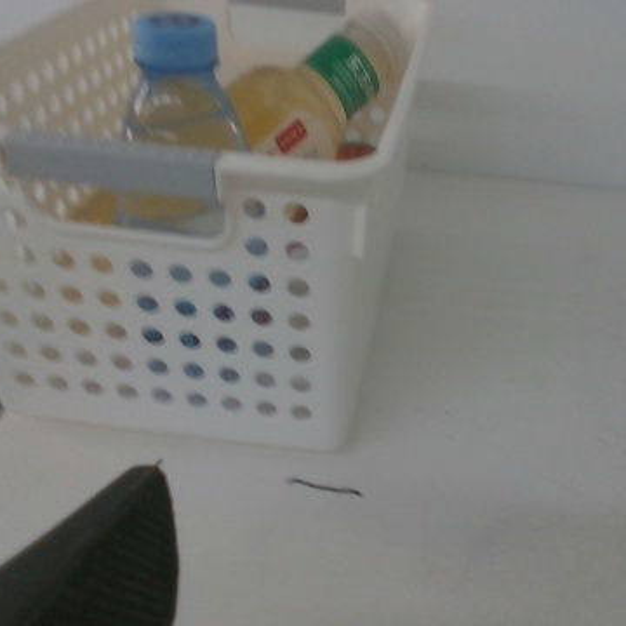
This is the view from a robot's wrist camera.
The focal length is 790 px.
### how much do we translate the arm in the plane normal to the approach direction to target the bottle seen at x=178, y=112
left: 8.8 centimeters, up: 3.5 centimeters

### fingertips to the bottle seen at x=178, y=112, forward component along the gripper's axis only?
22.2 centimeters

